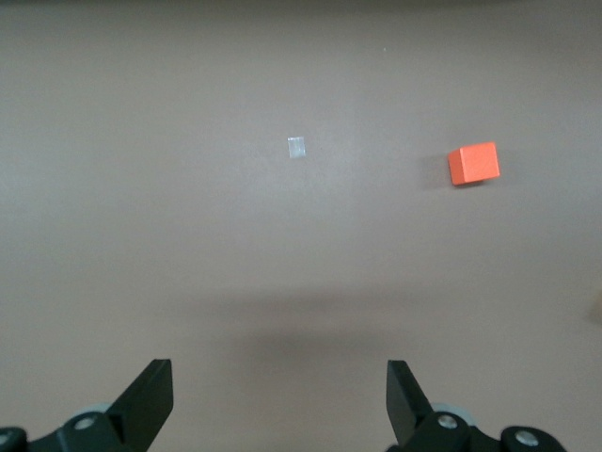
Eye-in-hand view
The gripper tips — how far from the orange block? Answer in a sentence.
The orange block lies roughly 45.0 cm from the fingertips.

